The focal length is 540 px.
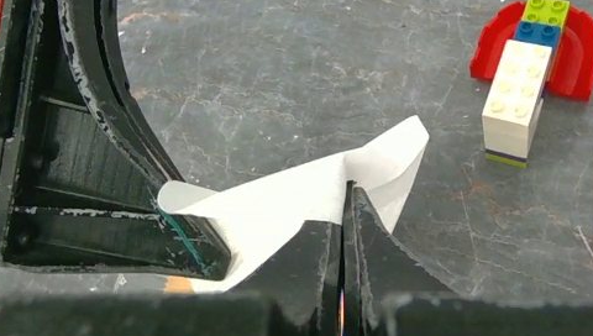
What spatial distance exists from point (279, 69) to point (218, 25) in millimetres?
103

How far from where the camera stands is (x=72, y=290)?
0.506 meters

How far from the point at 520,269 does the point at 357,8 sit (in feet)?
0.956

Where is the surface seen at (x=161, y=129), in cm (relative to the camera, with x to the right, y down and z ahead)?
(-13.3, -4.0, 54.6)

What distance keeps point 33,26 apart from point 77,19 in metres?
0.012

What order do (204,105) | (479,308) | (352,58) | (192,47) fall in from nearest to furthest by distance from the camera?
(479,308), (352,58), (204,105), (192,47)

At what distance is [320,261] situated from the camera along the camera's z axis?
0.092 metres

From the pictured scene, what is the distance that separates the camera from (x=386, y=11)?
1.659 feet

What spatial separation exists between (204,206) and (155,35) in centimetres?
45.7

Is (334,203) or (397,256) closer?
(397,256)

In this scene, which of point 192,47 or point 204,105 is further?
point 192,47

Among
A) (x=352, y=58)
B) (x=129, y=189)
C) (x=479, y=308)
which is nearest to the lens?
(x=479, y=308)

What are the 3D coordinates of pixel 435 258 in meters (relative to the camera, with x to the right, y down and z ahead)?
(0.107, 0.069, 0.403)

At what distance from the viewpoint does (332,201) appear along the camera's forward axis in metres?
0.131

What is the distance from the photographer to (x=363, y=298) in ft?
0.249

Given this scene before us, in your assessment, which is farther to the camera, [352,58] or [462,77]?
[352,58]

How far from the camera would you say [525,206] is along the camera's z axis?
15.46 inches

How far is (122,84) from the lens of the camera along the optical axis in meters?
0.208

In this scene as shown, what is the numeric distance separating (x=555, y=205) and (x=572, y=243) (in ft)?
0.100

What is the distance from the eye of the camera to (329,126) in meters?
0.479

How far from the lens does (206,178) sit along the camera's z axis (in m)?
0.505

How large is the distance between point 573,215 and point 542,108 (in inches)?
3.64

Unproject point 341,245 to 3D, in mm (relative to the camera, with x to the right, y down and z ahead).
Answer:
(9, 15, 102)
